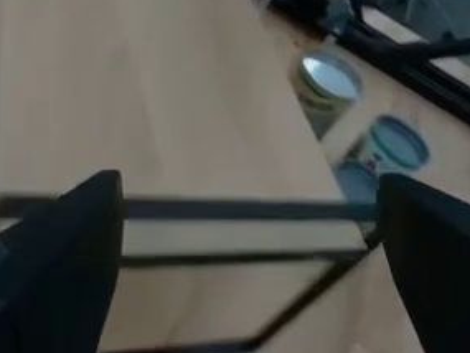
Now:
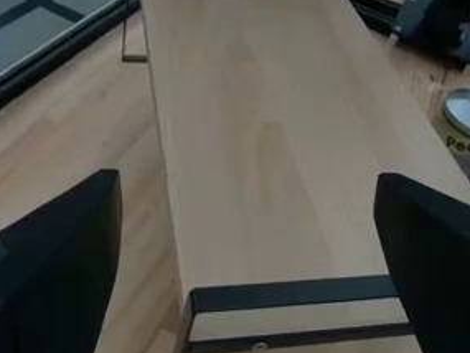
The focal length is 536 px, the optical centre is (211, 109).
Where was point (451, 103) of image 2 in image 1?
[308, 63]
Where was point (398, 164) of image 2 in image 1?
[248, 103]
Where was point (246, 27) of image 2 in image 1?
out of view
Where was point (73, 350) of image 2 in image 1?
on the gripper
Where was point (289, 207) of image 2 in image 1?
[131, 130]
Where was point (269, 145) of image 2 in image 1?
[120, 68]
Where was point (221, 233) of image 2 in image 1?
[53, 148]
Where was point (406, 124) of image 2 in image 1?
[262, 68]
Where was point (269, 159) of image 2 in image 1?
[118, 81]
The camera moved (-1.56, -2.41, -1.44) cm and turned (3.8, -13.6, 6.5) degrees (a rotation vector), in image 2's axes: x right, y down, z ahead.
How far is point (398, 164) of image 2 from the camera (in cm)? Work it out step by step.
In image 1: (248, 103)
Lens distortion: small
With the camera's turn undone = (248, 103) rotated by (-3.8, 13.6, -6.5) degrees = (381, 127)
Shift in y = 127 - 164 = -37 px
Pixels from centre = 127 - 109 = 18 px
Depth = (focal length * move down - pixels from centre * move ahead) / shift = (536 * (-2.41) - 18 * (-1.44)) / (-37) = (-1291.76 - (-25.92)) / (-37) = -1265.84 / (-37) = 34.2 cm
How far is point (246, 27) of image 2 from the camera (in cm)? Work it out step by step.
In image 1: out of view, so can't triangulate
Depth by eye ~ 43.5 cm
